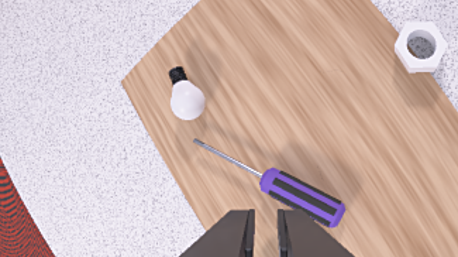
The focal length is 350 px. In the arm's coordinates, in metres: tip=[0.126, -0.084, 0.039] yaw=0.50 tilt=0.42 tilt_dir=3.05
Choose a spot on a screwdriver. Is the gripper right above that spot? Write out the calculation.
Screwdriver: at (292, 191)
Where the gripper would land: (326, 181)
Error right in the image ~ -0.020 m
Error up in the image ~ -0.006 m
Image right, in the arm's axes = (cos(yaw), sin(yaw)) = (cos(0.50), sin(0.50)) = (0.878, 0.479)
Image up, in the arm's axes = (-sin(yaw), cos(yaw)) = (-0.479, 0.878)
Move = error right * image right + error up * image up = -0.020 * (0.878, 0.479) + (-0.006) * (-0.479, 0.878) = (-0.015, -0.015) m
New position = tip + move = (0.126, -0.084) + (-0.015, -0.015) = (0.111, -0.099) m
Distance to move = sqrt((-0.015)**2 + (-0.015)**2) = 0.021 m
Lined up (within 0.02 m)? 0.021 >= 0.02, so no
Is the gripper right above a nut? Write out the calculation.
Nut: at (427, 34)
Where the gripper would land: (326, 181)
Error right in the image ~ 0.076 m
Error up in the image ~ 0.103 m
Image right, in the arm's axes = (cos(yaw), sin(yaw)) = (cos(0.50), sin(0.50)) = (0.878, 0.479)
Image up, in the arm's axes = (-sin(yaw), cos(yaw)) = (-0.479, 0.878)
Move = error right * image right + error up * image up = 0.076 * (0.878, 0.479) + 0.103 * (-0.479, 0.878) = (0.017, 0.127) m
New position = tip + move = (0.126, -0.084) + (0.017, 0.127) = (0.143, 0.043) m
Distance to move = sqrt(0.017**2 + 0.127**2) = 0.128 m
Lined up (within 0.02 m)? 0.128 >= 0.02, so no
